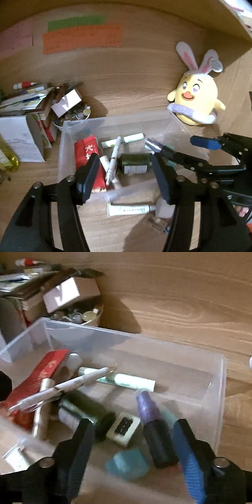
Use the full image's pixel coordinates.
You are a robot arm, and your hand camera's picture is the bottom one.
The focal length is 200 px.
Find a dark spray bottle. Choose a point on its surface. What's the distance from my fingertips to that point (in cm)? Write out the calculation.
Where the fingertips would meet: at (133, 430), depth ≈ 12.9 cm
Dark spray bottle: at (156, 429), depth ≈ 18.6 cm
Ahead = object depth - fingertip depth = 18.6 - 12.9 = 5.7 cm
Right of the fingertips ≈ 2.2 cm
Down from the fingertips ≈ 1.5 cm
Total distance = √(ahead² + right² + down²) = √(5.7² + 2.2² + 1.5²) = 6.3 cm
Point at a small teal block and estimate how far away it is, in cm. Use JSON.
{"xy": [128, 464], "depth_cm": 15.6}
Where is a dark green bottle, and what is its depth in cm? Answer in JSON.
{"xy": [84, 411], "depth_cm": 19.3}
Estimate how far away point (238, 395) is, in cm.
25.5
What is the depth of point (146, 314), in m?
0.34
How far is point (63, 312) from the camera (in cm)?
30.2
